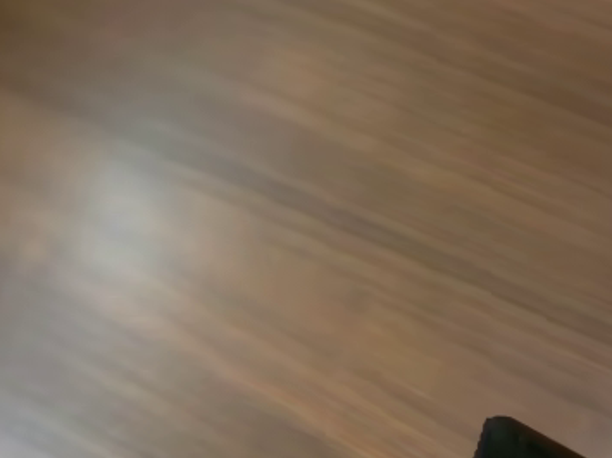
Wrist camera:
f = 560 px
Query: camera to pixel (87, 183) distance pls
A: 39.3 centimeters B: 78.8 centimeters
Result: A
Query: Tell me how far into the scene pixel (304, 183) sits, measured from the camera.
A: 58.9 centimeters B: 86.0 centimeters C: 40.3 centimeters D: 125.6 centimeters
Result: C
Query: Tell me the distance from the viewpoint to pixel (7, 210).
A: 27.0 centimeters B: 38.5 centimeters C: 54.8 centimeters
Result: B
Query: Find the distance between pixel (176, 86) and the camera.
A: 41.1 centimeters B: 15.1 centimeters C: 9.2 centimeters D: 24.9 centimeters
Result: A
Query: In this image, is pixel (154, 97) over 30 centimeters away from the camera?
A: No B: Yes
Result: B
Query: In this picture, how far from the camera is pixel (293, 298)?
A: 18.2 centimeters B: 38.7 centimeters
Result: B
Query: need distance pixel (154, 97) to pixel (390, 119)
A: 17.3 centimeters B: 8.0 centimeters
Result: A
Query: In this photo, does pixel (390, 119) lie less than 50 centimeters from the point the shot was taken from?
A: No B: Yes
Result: B
